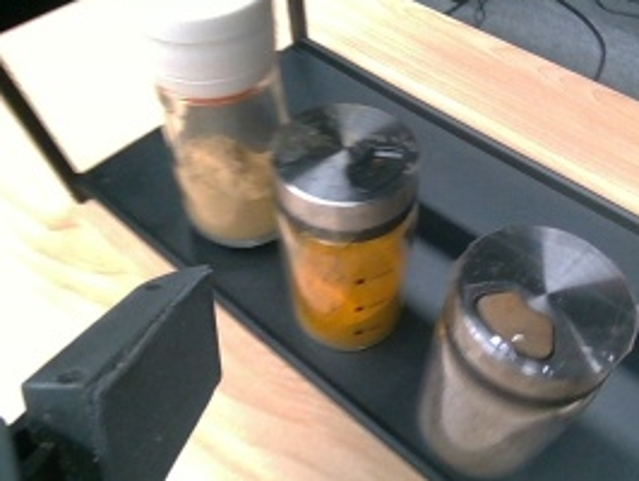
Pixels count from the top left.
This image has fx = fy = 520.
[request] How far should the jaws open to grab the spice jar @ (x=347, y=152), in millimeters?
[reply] The true width of the spice jar @ (x=347, y=152) is 50 millimeters.
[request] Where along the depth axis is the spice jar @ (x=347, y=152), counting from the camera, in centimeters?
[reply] The depth of the spice jar @ (x=347, y=152) is 18.8 centimeters.
